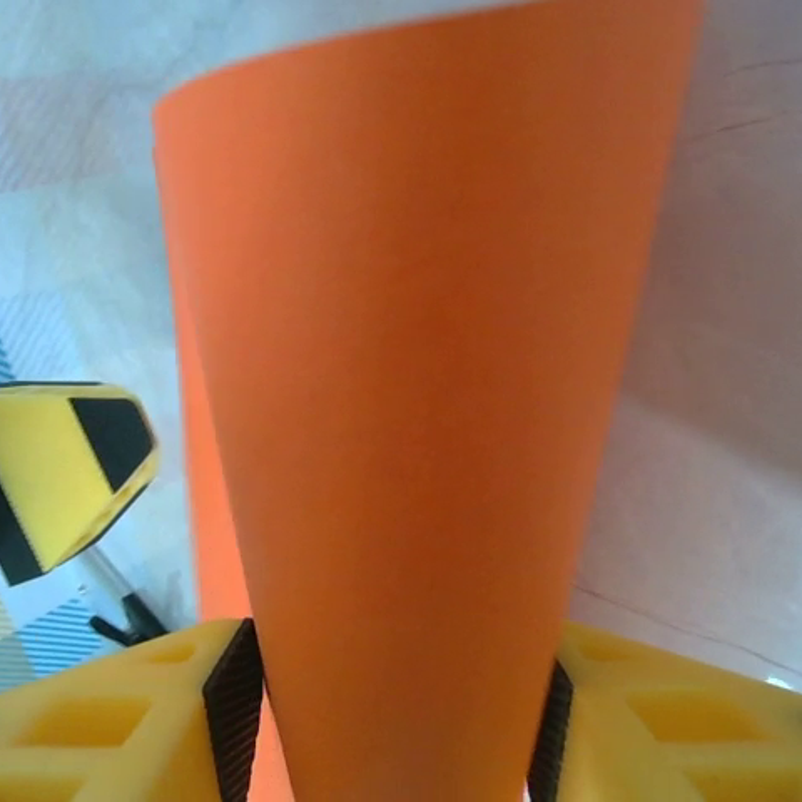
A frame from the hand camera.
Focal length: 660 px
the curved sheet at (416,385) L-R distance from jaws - Right 0.002 meters
